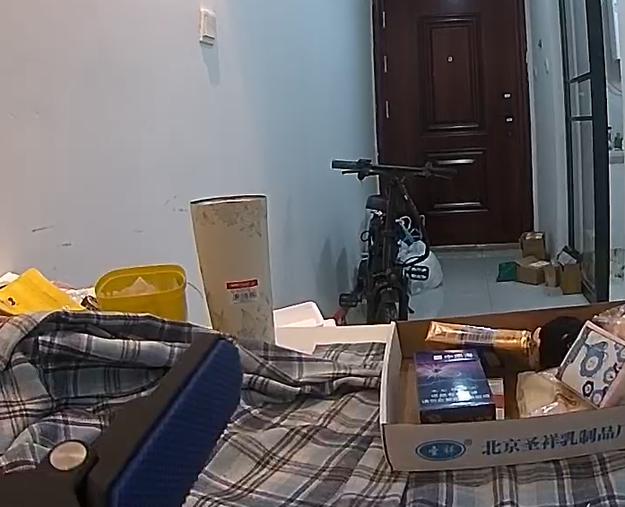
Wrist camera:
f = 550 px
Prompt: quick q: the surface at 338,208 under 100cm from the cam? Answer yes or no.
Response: no

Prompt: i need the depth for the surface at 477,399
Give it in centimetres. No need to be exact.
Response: 34cm

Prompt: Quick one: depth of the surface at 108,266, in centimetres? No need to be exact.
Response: 105cm

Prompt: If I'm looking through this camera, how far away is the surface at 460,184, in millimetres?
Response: 4152mm

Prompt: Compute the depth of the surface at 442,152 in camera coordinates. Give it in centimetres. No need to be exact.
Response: 414cm

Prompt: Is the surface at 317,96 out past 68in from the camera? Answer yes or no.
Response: yes

